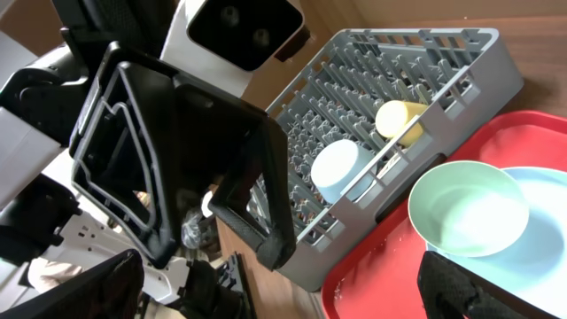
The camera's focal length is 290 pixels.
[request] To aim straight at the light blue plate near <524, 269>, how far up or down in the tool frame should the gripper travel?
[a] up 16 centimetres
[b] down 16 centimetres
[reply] [b]
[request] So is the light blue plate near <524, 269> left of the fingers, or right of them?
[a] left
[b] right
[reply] [b]
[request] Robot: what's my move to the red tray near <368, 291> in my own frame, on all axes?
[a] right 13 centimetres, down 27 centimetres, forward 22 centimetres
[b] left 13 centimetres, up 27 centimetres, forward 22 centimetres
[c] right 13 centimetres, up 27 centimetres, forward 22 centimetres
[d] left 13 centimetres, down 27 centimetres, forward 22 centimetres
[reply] [a]
